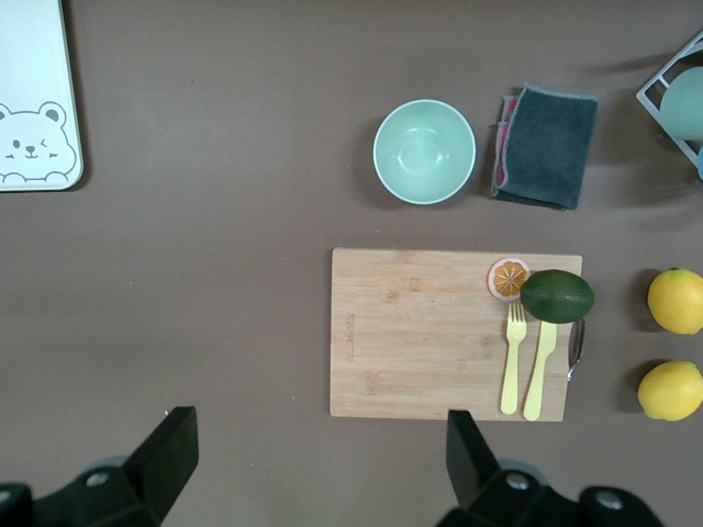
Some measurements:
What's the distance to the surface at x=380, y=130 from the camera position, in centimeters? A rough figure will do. 49 cm.
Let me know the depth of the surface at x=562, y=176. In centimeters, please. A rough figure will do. 53 cm.
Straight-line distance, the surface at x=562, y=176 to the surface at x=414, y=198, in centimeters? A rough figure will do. 19 cm.
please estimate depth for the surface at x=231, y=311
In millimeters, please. 588 mm.
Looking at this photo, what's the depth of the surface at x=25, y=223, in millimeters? 572 mm.
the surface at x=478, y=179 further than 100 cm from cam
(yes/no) No.
